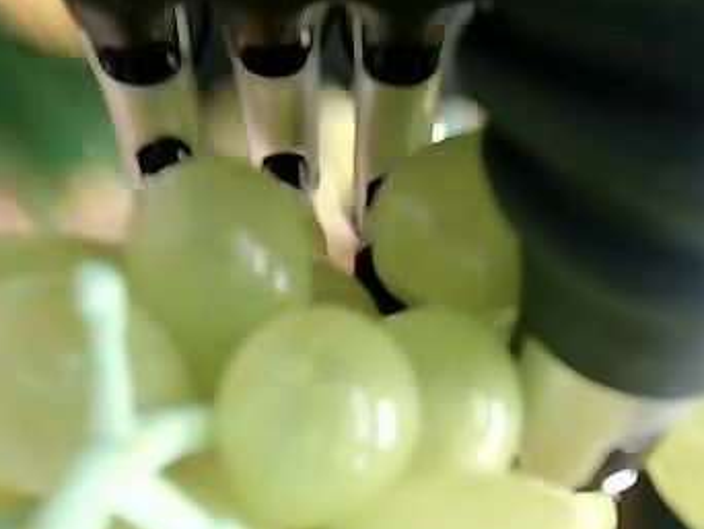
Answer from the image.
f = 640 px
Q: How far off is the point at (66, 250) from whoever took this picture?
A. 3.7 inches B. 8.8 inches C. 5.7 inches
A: A
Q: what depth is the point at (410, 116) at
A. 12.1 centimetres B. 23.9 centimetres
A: A
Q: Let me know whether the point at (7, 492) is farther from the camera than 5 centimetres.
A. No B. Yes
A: B
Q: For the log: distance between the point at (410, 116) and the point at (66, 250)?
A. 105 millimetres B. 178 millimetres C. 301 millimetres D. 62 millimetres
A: D
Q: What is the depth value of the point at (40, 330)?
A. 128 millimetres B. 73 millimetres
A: B
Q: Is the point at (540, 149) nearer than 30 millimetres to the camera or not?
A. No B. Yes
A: A
